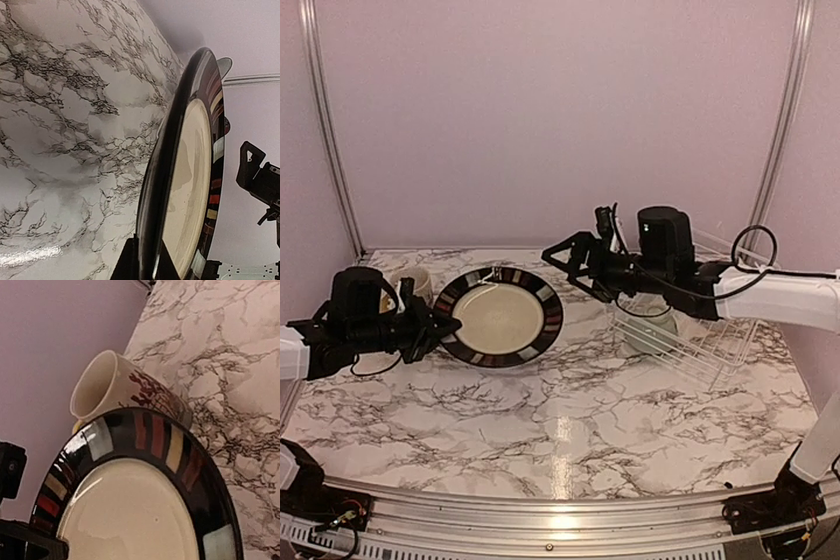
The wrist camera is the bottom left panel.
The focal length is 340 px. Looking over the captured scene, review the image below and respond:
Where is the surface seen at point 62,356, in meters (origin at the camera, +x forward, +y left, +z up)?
(0.705, 0.163, 0.135)

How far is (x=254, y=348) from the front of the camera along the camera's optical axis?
0.419 metres

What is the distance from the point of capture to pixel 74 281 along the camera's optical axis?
0.694 meters

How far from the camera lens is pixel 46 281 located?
0.661 meters

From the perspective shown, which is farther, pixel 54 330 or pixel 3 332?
pixel 54 330

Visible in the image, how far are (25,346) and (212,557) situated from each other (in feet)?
2.014

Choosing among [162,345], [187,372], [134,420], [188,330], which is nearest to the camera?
[134,420]

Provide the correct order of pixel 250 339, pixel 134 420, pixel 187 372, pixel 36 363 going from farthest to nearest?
1. pixel 36 363
2. pixel 187 372
3. pixel 250 339
4. pixel 134 420

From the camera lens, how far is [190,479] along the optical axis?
0.174 m

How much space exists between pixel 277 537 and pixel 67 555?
19.5 cm

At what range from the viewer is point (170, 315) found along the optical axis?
61.0 cm

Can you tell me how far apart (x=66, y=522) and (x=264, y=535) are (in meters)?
0.191

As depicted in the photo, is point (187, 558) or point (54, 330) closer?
point (187, 558)

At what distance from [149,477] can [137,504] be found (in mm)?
22

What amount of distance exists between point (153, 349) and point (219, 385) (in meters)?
0.199

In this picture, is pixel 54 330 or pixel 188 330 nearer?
pixel 188 330

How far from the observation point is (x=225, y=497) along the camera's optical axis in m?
0.147

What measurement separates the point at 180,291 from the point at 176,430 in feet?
1.637

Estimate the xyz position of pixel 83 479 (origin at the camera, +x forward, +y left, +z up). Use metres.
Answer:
(0.265, 0.044, -0.046)

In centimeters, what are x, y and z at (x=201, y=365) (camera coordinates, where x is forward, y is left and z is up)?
(49.0, -8.9, 7.9)

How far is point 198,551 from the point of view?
0.161 m

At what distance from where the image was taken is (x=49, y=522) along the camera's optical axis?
11.28 inches

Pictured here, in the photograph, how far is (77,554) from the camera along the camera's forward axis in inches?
10.19
